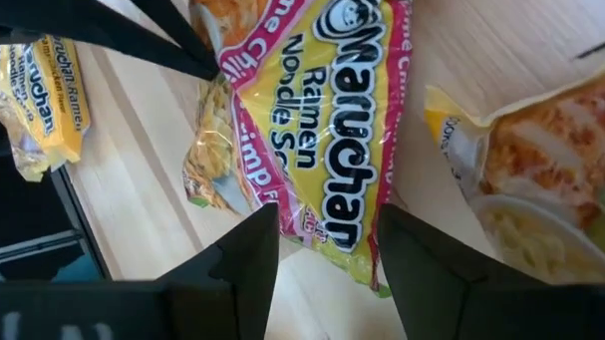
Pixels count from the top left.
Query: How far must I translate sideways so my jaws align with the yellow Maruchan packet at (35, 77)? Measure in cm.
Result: left 22.8 centimeters
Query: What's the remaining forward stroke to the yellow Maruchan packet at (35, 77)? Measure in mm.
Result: 171 millimeters
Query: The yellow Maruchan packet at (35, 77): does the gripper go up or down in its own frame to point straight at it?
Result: up
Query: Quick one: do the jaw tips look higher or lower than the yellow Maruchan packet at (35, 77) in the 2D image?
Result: lower
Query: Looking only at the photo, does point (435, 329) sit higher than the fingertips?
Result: no
